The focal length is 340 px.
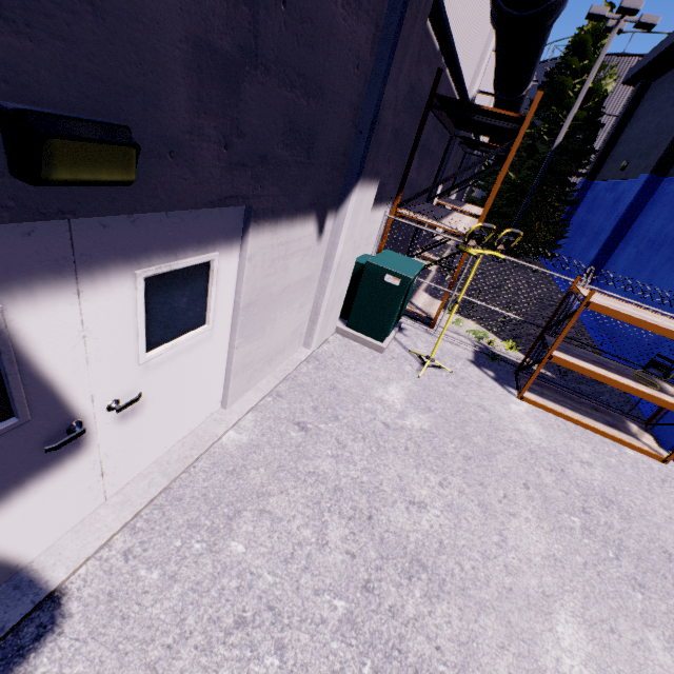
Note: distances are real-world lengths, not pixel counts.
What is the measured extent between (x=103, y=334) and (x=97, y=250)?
0.58 m

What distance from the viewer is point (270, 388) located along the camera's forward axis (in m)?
4.77

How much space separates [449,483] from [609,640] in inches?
72.7

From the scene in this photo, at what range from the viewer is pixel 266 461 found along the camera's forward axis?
3.80m

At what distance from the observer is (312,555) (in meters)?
3.09

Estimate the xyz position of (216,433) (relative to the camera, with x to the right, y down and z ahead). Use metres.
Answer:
(-1.39, 1.11, 3.88)

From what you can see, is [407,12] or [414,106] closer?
[407,12]

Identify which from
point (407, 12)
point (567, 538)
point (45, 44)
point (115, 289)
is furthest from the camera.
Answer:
point (567, 538)

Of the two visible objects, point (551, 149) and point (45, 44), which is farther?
point (551, 149)

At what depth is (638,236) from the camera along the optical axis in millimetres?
11930

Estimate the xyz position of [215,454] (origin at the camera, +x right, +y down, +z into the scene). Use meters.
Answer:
(-1.34, 1.29, 3.71)

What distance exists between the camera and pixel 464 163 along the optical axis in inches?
688

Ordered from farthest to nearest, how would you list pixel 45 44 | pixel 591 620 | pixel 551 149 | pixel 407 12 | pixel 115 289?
pixel 551 149 > pixel 407 12 > pixel 591 620 > pixel 115 289 > pixel 45 44

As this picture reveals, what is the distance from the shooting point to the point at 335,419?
15.3 feet

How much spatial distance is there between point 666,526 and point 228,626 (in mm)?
5678

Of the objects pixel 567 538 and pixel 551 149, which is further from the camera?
pixel 551 149

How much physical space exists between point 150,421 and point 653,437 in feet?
28.2

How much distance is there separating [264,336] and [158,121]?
273 centimetres

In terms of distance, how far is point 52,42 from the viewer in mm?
1366

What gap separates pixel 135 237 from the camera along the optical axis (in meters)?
2.16

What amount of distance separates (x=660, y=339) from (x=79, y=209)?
11615mm

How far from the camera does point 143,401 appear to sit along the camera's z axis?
2885mm

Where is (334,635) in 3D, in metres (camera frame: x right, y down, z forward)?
(-0.02, 2.33, 2.63)
